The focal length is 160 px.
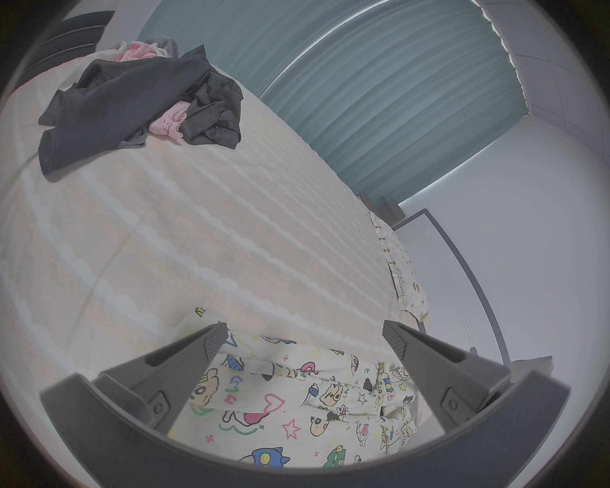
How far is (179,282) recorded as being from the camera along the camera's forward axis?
0.148 metres

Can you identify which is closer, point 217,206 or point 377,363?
point 217,206

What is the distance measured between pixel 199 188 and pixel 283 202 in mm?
197

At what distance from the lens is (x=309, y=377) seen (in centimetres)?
17.8

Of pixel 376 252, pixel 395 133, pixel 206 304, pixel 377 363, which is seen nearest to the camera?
pixel 206 304

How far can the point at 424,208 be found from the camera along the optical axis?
1327mm

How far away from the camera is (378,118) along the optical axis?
107.6cm

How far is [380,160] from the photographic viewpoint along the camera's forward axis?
1.339 metres

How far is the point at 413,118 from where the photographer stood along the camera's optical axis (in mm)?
1016

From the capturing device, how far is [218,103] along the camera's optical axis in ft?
0.844

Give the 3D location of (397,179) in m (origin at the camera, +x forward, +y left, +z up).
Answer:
(1.462, -0.953, 0.659)

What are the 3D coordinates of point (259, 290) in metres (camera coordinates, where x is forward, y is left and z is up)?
(0.218, 0.060, -0.063)

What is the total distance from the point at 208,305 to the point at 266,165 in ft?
1.278

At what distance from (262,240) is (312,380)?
22.0 centimetres

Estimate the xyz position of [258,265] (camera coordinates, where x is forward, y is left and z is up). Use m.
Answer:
(0.240, 0.068, -0.032)

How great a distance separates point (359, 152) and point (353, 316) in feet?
4.631

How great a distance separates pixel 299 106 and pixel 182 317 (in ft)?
4.839

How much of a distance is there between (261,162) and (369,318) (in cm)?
51.6

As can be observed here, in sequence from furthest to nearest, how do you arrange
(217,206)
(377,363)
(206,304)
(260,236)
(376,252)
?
(376,252) → (377,363) → (260,236) → (217,206) → (206,304)

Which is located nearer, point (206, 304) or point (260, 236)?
point (206, 304)

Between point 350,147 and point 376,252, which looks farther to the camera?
point 350,147

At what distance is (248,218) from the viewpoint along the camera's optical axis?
10.75 inches

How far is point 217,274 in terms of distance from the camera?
0.609 feet
